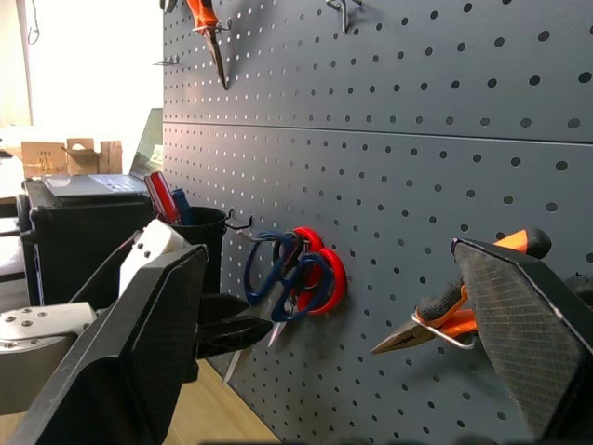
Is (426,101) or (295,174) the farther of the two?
(295,174)

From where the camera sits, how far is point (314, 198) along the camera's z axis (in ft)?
1.192

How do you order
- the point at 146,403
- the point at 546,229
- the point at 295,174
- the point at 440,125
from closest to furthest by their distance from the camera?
the point at 146,403 → the point at 546,229 → the point at 440,125 → the point at 295,174

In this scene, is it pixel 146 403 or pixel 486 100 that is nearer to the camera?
pixel 146 403

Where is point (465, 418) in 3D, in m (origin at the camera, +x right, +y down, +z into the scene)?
(0.122, 0.141, 0.262)

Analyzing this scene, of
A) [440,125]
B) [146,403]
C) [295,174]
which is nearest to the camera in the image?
[146,403]

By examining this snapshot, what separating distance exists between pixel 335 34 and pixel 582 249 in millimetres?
249

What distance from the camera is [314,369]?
0.389 m

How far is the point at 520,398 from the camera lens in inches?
3.02

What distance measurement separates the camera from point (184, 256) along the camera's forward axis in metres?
0.093

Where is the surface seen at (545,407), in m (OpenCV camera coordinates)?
(0.047, 0.035, 0.069)

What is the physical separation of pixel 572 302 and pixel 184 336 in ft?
0.268

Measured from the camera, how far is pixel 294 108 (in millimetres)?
374

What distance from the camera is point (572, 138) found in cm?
19.8

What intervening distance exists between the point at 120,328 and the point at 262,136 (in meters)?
0.378

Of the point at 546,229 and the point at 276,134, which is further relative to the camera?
the point at 276,134

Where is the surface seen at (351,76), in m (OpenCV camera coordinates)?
(0.047, -0.124, 0.311)

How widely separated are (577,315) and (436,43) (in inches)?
9.34

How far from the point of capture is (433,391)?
279mm

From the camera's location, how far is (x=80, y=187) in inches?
36.77

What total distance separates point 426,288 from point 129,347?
0.247m

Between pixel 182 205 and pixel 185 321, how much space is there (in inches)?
15.46

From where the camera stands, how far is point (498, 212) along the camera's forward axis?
0.758 ft
